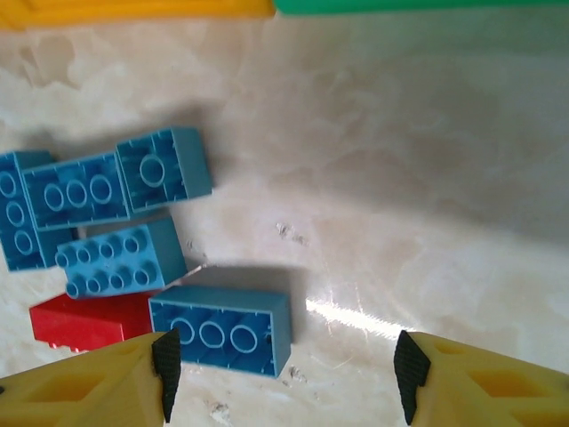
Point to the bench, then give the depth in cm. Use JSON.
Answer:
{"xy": [409, 160], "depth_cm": 13.8}

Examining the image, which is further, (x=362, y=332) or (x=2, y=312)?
(x=2, y=312)

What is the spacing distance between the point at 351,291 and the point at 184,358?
8.5 cm

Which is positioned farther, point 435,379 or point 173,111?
point 173,111

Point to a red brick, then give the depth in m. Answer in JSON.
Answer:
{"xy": [84, 322], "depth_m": 0.172}

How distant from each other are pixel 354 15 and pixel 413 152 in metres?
0.058

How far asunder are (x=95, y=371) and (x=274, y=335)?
8.6cm

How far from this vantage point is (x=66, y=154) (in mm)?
196

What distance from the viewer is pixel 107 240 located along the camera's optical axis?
0.558 ft

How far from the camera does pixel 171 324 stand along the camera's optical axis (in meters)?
0.165

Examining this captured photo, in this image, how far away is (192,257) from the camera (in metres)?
0.181

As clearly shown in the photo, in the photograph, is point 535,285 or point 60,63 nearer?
point 535,285

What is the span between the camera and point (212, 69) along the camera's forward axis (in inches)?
6.22

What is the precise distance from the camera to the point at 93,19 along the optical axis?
143 mm

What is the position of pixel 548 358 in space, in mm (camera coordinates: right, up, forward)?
(103, -55, 135)

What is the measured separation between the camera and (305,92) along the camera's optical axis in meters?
0.146

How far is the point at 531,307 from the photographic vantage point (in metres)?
0.134

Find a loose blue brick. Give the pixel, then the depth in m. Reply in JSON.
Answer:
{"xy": [220, 331], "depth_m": 0.164}

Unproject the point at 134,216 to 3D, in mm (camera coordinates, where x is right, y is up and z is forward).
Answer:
(-70, 0, 162)

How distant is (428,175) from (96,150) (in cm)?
16.8
